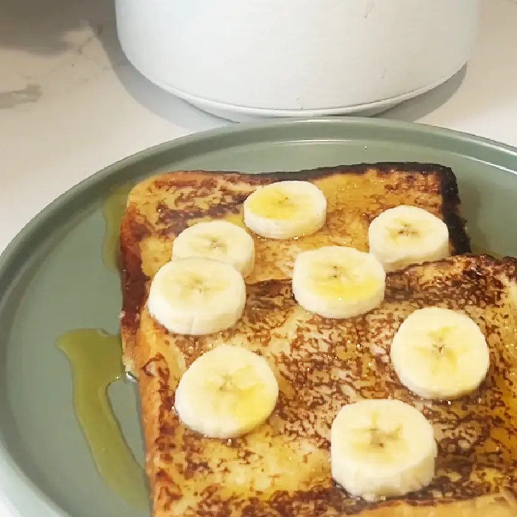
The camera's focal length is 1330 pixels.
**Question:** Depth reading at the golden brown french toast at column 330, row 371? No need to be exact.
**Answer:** 15 inches.

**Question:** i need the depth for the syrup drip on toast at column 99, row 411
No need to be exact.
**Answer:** 15 inches.

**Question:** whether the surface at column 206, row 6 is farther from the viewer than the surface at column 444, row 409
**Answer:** Yes.

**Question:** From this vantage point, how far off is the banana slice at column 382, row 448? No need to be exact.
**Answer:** 14 inches.

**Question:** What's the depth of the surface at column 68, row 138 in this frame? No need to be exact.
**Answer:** 19 inches.

